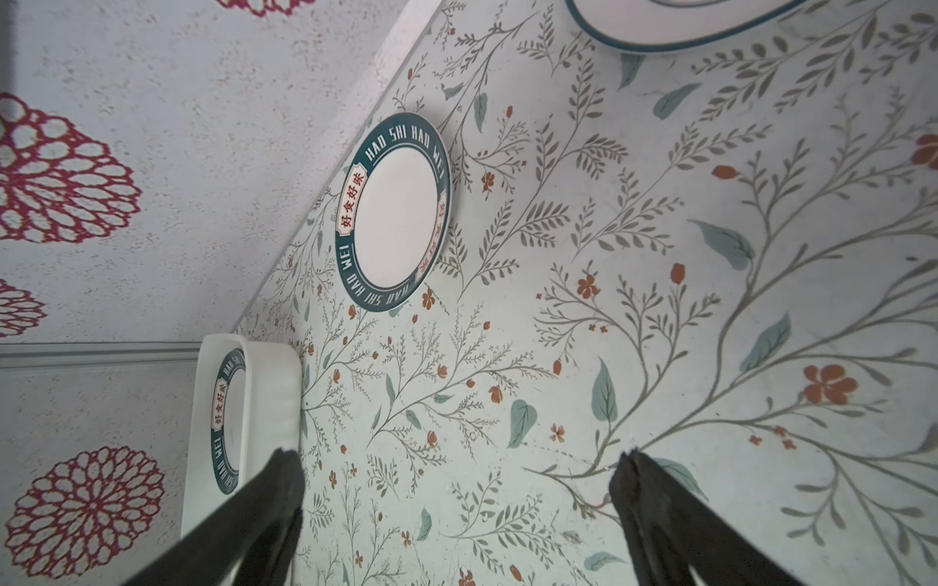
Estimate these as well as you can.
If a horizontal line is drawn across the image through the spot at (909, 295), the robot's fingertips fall below it.
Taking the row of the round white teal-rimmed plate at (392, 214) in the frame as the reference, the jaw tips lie below it.
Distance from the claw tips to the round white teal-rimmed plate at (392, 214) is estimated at 10.7 inches.
